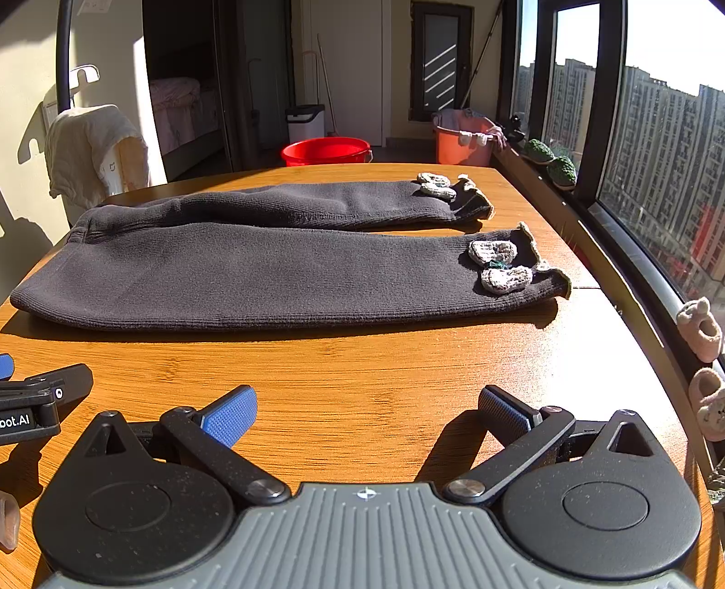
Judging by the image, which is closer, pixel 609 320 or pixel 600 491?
pixel 600 491

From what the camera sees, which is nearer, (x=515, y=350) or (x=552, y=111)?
(x=515, y=350)

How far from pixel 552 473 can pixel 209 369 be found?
0.170 metres

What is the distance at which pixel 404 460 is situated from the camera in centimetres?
13.3

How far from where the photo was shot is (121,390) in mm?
156

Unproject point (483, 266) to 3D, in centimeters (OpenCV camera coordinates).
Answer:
(8.5, -2.0, 22.9)

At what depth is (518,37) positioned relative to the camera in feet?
5.563

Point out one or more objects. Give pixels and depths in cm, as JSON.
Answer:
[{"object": "knitted bows", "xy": [498, 264], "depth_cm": 22.2}]

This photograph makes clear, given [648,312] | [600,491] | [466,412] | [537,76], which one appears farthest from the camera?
[537,76]

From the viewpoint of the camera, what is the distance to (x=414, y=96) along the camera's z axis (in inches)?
86.56

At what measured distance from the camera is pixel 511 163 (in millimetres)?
1696

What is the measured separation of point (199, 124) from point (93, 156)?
197.8cm

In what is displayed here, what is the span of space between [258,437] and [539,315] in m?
0.182

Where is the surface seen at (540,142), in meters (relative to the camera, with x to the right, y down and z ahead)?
(0.916, -0.800, 1.474)

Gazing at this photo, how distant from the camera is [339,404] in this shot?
15.6 cm

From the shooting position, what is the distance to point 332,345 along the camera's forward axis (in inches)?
7.29

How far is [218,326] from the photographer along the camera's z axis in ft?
0.623

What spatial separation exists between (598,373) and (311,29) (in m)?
2.631
